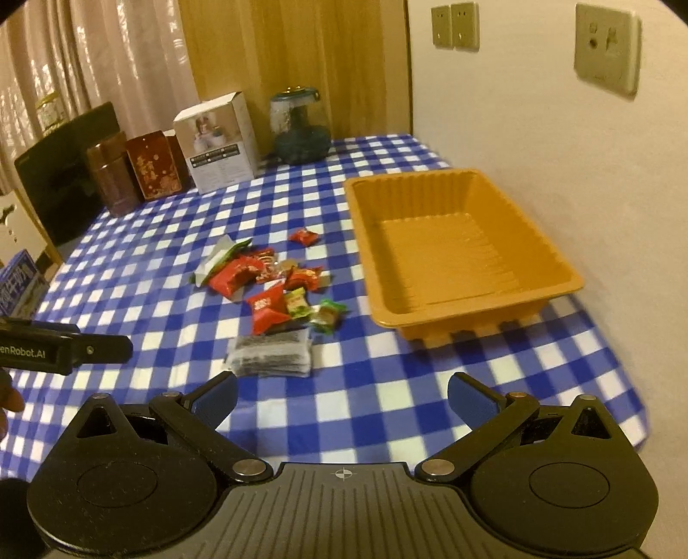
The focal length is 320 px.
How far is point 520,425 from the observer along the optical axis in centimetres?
6.9

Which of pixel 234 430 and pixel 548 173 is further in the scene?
pixel 548 173

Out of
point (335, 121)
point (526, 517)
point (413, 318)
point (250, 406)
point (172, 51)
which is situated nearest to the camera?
point (526, 517)

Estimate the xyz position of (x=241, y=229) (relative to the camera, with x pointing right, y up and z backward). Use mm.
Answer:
(-163, 111, -499)

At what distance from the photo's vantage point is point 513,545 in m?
0.034

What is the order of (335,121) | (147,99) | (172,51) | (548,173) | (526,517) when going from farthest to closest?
(147,99), (172,51), (335,121), (548,173), (526,517)

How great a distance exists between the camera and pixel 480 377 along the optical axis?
0.881 ft

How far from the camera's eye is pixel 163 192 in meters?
0.639

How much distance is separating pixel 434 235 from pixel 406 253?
57 mm

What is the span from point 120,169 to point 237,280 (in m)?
0.501

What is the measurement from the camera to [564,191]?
0.301 meters

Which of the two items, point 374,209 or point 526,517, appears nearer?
point 526,517

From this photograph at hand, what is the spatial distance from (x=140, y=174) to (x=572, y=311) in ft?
2.741

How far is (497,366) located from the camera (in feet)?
0.898

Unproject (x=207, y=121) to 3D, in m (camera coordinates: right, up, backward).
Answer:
(-0.263, 0.344, -0.521)

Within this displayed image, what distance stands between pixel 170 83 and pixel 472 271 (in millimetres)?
1630

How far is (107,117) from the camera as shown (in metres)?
0.752

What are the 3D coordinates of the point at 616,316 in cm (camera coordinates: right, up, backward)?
(29.2, -2.0, -25.1)

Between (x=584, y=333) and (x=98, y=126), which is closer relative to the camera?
(x=584, y=333)

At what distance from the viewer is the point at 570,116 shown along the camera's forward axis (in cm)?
24.7

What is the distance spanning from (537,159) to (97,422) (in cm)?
46.8

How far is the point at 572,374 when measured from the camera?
0.250 meters

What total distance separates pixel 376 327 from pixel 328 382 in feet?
0.248
